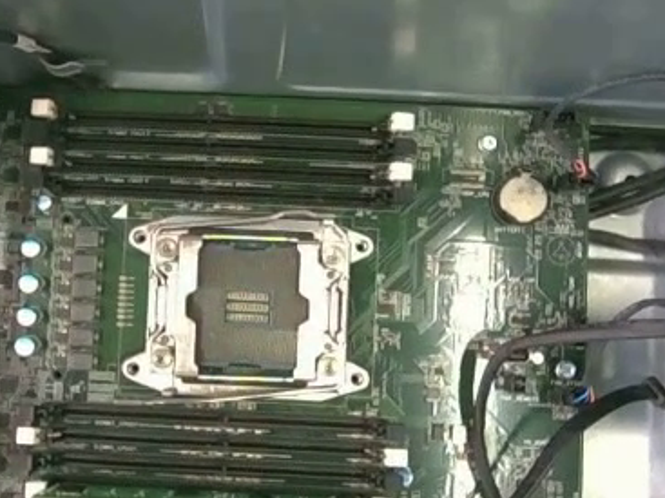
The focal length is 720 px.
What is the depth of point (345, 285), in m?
0.301
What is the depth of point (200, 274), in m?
0.303
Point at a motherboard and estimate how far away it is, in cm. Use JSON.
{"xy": [176, 321], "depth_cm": 29.9}
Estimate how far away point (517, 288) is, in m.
0.303
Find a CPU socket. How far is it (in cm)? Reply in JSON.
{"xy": [245, 292], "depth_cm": 30.3}
